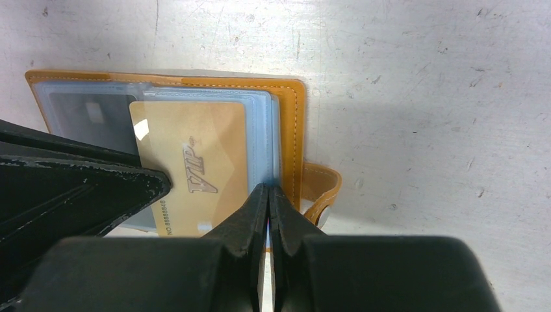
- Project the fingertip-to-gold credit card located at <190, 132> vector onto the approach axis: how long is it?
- 0.016 metres.
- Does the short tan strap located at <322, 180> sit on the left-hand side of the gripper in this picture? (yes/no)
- No.
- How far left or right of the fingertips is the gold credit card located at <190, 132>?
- Left 0.038 metres.
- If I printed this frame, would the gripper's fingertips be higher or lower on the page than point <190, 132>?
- Lower.
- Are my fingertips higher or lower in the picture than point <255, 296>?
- Higher.
